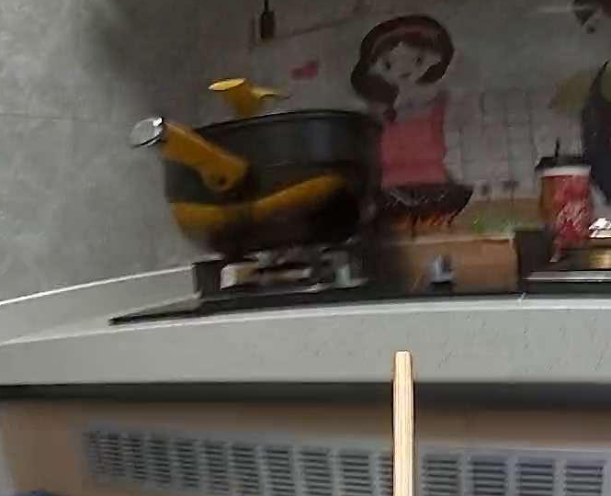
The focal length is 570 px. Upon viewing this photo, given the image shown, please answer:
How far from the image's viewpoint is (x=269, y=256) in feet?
2.490

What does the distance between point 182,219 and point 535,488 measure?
21.48 inches

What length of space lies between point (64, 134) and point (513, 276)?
79.6cm

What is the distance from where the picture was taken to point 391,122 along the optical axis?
3.351 feet

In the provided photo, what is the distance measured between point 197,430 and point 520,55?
798 mm

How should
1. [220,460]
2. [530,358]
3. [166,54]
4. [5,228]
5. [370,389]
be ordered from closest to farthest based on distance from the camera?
[530,358]
[370,389]
[220,460]
[5,228]
[166,54]

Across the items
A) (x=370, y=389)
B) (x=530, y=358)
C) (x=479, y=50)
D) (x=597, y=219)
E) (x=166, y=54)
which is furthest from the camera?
(x=166, y=54)

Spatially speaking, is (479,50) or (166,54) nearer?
(479,50)

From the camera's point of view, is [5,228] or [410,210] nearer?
[5,228]

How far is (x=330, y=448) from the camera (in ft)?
1.489

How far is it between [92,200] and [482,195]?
673 millimetres

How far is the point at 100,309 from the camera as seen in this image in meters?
0.914

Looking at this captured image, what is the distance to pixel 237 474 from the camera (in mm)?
502

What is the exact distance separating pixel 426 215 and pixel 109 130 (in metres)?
0.597

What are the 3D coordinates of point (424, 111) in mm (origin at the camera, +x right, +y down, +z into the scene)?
(204, -253, 992)

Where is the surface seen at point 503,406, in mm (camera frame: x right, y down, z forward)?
(145, 113, 384)

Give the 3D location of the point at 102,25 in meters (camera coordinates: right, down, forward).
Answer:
(-0.393, -0.445, 0.983)

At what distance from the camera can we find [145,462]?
22.15 inches

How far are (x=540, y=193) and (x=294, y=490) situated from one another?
2.005 feet

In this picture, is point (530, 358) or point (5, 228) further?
point (5, 228)

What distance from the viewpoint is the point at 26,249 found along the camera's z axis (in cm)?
81.8

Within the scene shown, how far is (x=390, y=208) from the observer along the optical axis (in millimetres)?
1024

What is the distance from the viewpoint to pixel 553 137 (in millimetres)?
884
